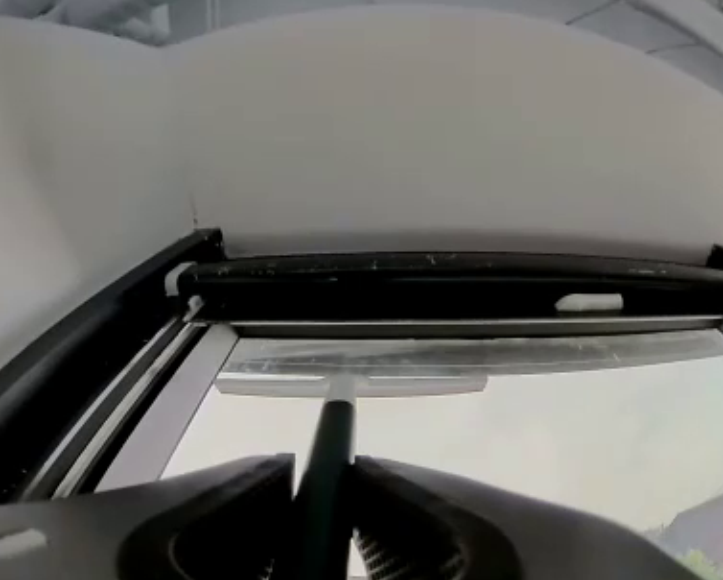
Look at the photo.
How far apart, point to point, are the spot at (231, 135) and the spot at (595, 250) (cm)? Leave out the unit.
52.9

What is the direct line distance between the spot at (411, 54) and the spot at (447, 216) (cm)? Leave out the unit.
19.6

So how far away from us is the spot at (185, 135) in this picture (cm)? Leave out the unit.
31.7

